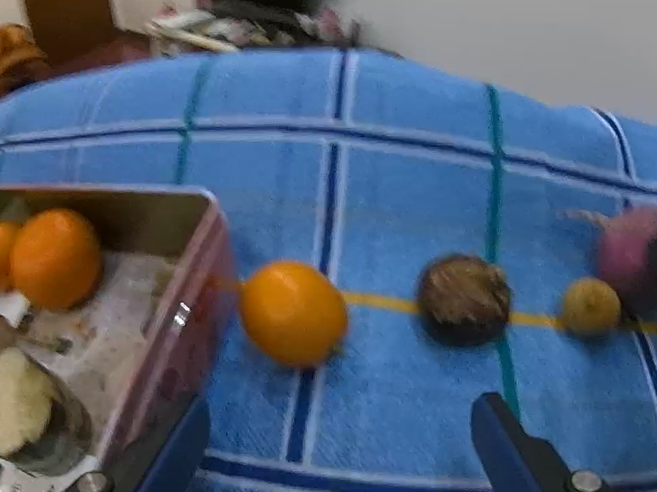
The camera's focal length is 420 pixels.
Query: Is the open pink tin at (189, 329)'s pixel x-coordinate less than half the image width?
Result: yes
Query: If a pointer moved straight across the picture from right to left, would it pass the orange at (292, 312) before the small yellowish fruit at (592, 306)?
Result: no
Query: When the orange at (292, 312) is pulled away from the dark brown rough ball at (464, 299), which side of the orange at (292, 312) goes last, left or right?
Result: right
Query: After the wrist spins the camera 360 degrees about its viewing axis, where does the dark brown rough ball at (464, 299) appear, left or right?
Result: right
